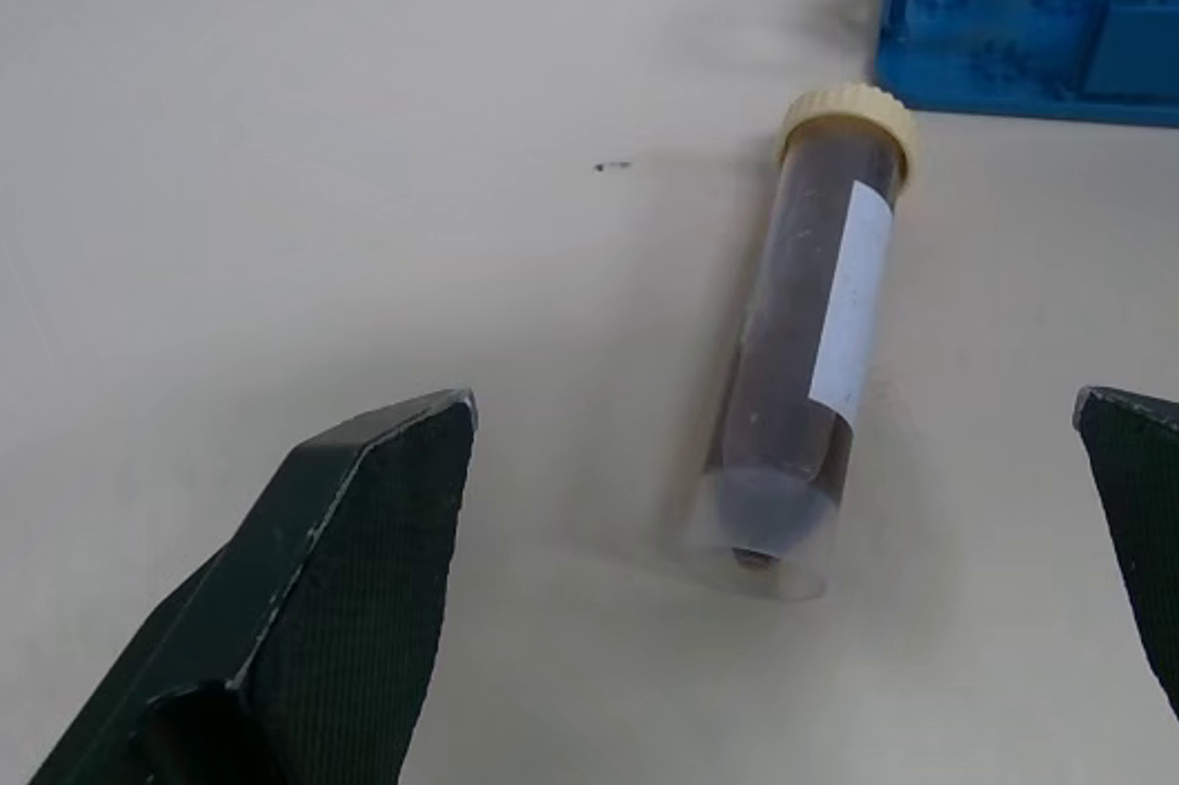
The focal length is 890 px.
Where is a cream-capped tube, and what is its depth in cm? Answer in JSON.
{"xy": [777, 456], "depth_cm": 16.1}
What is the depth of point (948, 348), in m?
0.193
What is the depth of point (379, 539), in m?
0.074
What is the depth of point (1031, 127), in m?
0.235
